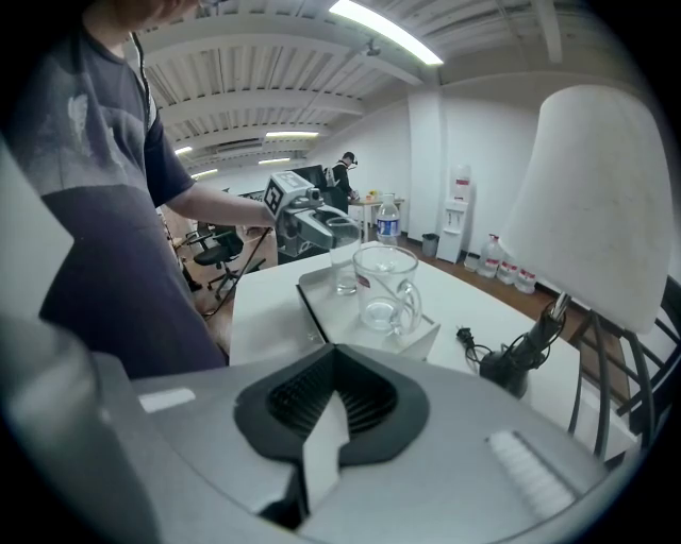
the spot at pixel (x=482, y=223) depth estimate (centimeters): 172
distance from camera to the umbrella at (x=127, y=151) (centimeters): no umbrella in view
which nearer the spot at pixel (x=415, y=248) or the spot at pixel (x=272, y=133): spot at pixel (x=415, y=248)
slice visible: no
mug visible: yes
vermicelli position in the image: not found
